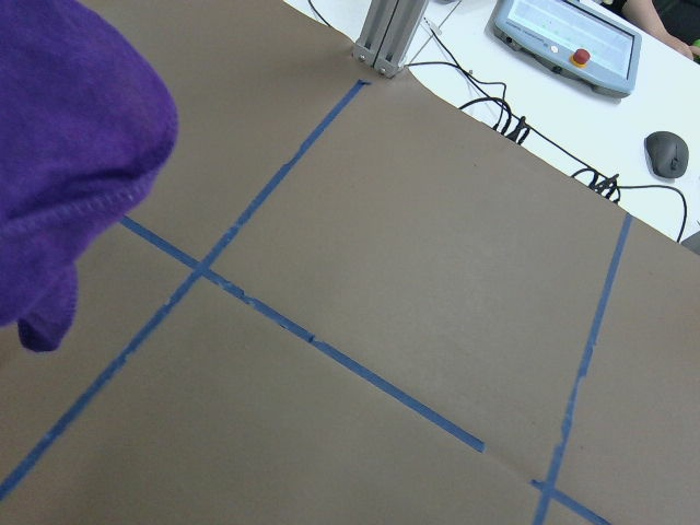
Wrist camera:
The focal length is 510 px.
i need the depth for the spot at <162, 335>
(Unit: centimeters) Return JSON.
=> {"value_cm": 45.0}
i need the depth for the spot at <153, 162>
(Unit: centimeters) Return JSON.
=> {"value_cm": 21.0}
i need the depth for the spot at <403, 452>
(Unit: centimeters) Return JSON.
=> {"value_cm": 45.9}
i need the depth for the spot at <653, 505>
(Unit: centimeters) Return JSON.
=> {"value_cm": 49.9}
